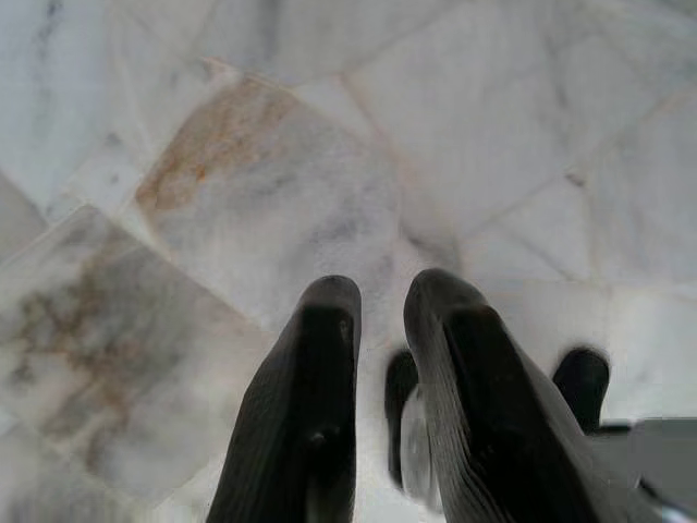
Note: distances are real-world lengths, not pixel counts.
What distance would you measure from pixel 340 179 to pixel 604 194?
1.343 ft

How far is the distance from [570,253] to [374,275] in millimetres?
300

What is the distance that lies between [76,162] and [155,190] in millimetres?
138

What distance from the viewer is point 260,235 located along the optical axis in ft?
2.251

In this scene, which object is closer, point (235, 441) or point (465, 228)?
point (235, 441)

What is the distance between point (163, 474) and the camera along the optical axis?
2.162ft

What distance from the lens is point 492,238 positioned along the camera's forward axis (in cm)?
67.7

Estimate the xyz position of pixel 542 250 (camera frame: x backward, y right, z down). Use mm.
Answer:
(-673, 291, -17)

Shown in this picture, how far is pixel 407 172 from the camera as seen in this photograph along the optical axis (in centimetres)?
69.0

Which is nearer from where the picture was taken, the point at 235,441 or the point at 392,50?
the point at 235,441

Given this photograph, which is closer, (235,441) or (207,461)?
(235,441)

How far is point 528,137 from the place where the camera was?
27.22 inches

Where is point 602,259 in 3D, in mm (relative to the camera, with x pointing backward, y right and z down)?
(-669, 381, -2)

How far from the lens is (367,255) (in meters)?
0.679

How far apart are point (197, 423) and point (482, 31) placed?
76.1cm

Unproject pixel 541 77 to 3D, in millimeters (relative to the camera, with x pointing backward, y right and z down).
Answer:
(-702, 303, -292)

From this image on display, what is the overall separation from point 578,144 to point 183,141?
24.55 inches

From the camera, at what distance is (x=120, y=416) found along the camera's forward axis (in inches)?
26.23

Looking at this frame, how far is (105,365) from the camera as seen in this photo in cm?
67.3

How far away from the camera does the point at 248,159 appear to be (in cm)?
69.7

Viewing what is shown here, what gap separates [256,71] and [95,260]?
1.293 feet
